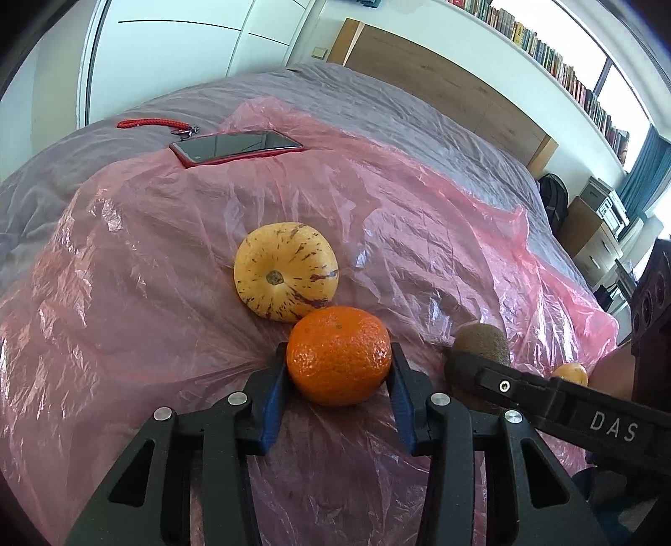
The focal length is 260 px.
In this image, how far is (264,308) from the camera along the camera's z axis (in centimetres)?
12.0

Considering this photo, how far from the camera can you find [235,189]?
16.5cm

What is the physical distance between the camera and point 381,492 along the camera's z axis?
3.42 inches

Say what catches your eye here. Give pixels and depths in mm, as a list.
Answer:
- red lanyard [162,122]: 224 mm
- phone [235,147]: 243 mm
- striped yellow fruit [285,271]: 119 mm
- bed [399,109]: 898 mm
- pink plastic sheet [147,294]: 100 mm

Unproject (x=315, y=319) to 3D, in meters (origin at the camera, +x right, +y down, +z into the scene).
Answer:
(-0.009, 0.015, 0.104)

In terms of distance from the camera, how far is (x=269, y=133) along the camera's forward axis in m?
0.298

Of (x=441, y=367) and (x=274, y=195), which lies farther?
(x=274, y=195)

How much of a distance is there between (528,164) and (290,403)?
6.221ft

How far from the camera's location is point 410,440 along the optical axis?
66 millimetres

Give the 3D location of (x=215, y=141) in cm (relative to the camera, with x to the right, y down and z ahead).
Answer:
(-13.8, -16.3, 23.9)

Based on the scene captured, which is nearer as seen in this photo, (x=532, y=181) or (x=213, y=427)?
(x=213, y=427)

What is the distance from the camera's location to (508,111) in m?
1.049

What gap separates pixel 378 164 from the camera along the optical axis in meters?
0.281

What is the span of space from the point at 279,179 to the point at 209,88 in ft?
1.377

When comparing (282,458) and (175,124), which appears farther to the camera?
(175,124)

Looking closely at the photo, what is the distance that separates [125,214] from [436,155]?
645 mm

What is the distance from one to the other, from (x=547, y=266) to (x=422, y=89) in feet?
4.519

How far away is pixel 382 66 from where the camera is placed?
1085mm
